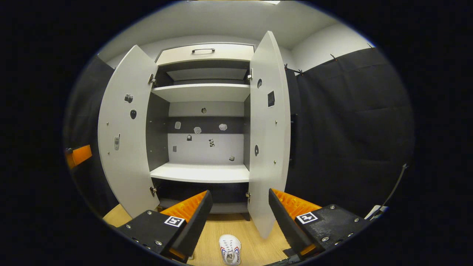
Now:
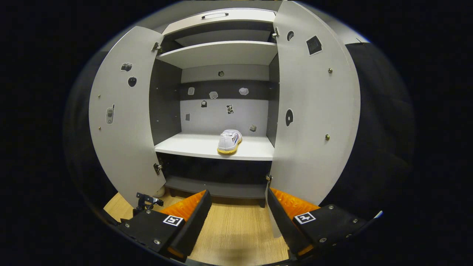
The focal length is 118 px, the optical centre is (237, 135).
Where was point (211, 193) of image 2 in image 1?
hidden
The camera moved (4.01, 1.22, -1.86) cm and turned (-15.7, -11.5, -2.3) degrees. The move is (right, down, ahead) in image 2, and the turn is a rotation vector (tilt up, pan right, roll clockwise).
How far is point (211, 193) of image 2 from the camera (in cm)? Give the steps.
In image 1: hidden, so can't triangulate
Depth by eye ≈ 46.0 cm
